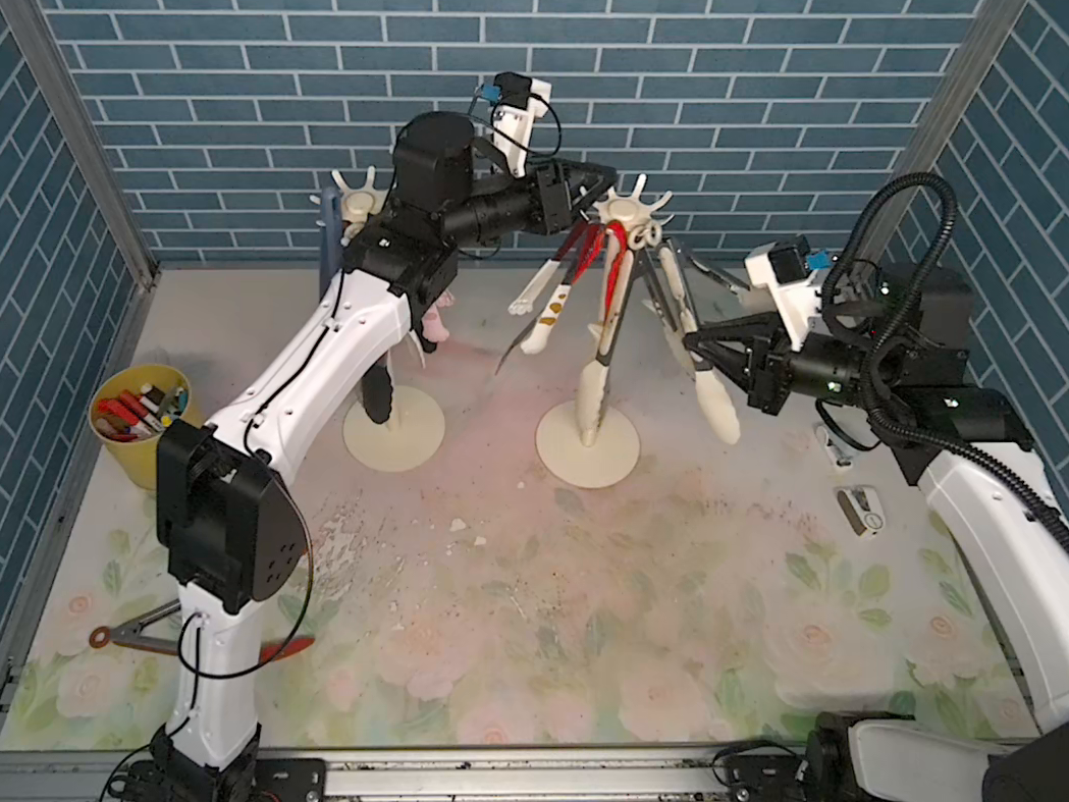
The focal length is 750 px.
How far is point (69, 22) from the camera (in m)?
0.946
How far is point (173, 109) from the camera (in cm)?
104.7
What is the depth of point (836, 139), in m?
1.093
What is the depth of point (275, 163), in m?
1.119
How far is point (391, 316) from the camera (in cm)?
59.5
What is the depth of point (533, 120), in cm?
68.5
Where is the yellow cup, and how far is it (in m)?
(131, 378), 0.910 m
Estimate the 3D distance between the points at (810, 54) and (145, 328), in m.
1.025
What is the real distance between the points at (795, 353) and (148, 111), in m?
0.900
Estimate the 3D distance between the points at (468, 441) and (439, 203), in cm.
46.6
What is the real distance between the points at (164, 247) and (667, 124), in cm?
82.3
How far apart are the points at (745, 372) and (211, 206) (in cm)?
85.8
